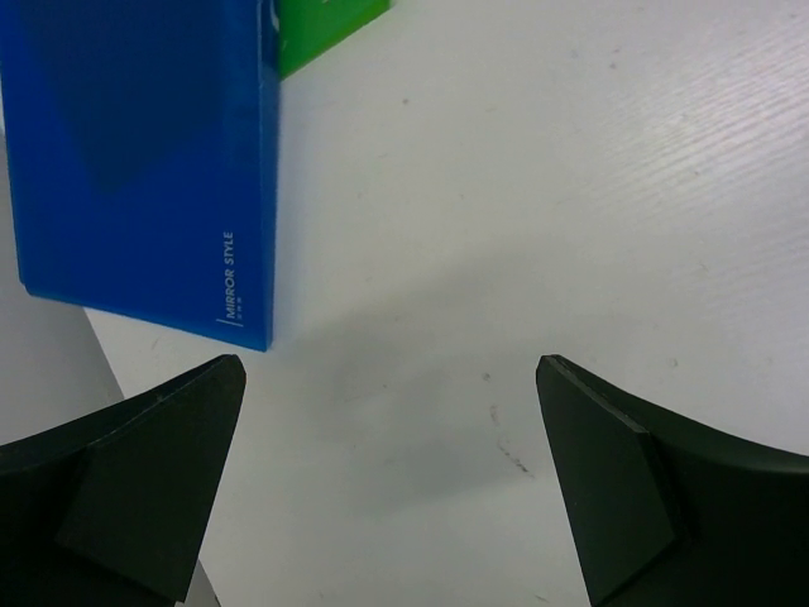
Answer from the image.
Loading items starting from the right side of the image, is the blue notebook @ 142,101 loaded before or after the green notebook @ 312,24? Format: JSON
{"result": "after"}
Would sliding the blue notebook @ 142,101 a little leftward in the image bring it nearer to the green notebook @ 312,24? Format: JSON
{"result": "no"}
